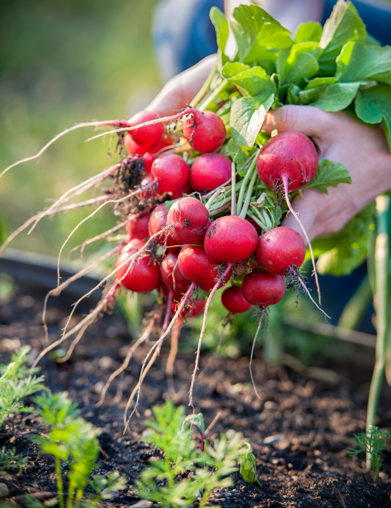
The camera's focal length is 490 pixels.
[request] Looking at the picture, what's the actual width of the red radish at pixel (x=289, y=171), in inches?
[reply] approx. 1.3in
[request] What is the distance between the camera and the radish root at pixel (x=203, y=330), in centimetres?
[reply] approx. 27.3cm
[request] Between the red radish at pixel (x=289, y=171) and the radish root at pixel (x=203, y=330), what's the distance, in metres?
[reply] approx. 0.103m
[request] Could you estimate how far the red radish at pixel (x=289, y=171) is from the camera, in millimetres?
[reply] approx. 280mm
